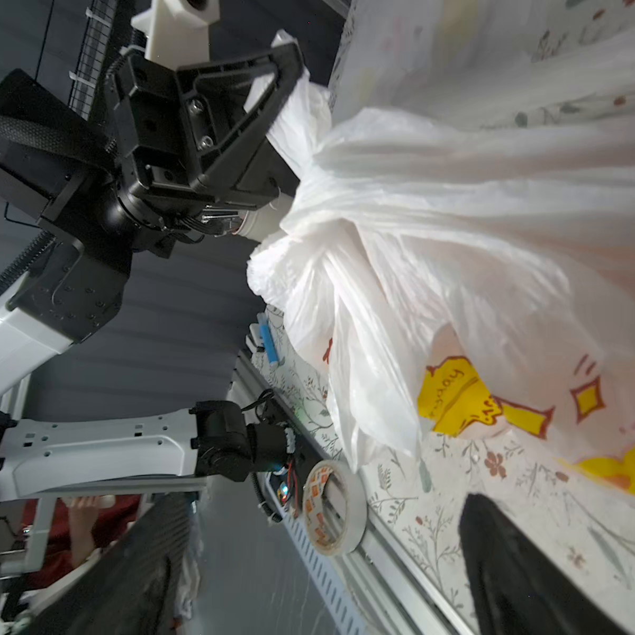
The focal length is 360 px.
Query: If I wanted my jaws lined up with the handle strip near (301, 109), how far would I slide sideways? I need it in cm.
Result: Left 1.4 centimetres.
Query: How much further along its pointing direction must the tool tip go to reach the level of the handle strip near (301, 109)? I need it in cm.
Result: Around 13.7 centimetres.
